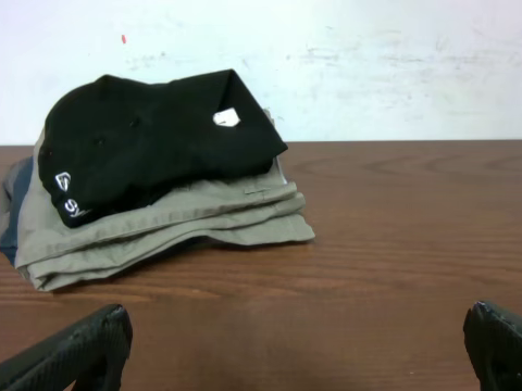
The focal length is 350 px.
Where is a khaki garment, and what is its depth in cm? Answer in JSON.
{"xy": [239, 212], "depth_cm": 35.6}
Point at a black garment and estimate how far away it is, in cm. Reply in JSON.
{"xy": [136, 141], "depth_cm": 33.3}
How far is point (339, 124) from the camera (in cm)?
60.6
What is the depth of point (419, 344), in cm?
27.8
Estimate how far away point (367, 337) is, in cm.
28.3
